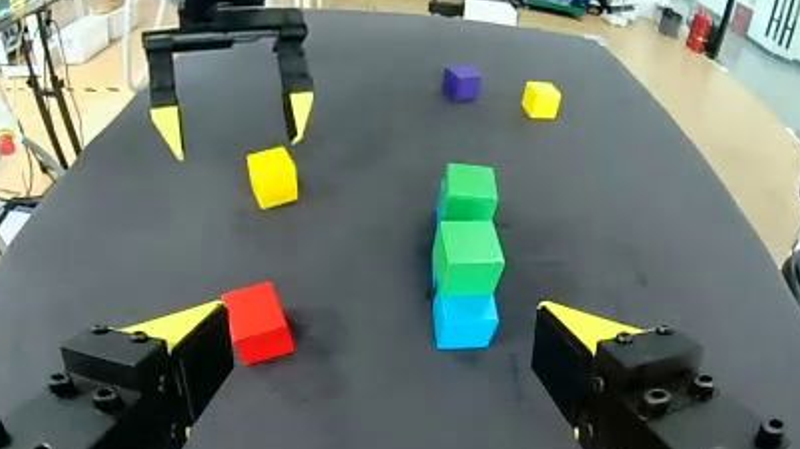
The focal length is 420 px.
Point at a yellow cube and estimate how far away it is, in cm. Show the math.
Location: (272, 170)
Opposite edges: (266, 150), (280, 204)
Apparent span = √((280 - 266)² + (204 - 150)²) = 56 px
Physical span ≈ 4.1 cm
Depth = focal length · physical span / apparent span = 420 · 4.1 / 56 = 30.7 cm
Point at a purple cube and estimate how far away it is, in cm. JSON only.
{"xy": [461, 80], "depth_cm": 43.9}
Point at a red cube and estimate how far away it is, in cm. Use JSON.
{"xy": [258, 324], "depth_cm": 19.2}
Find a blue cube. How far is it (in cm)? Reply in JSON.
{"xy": [467, 320], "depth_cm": 20.8}
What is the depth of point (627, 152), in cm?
40.0
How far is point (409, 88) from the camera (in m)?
0.470
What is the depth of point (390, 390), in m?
0.198
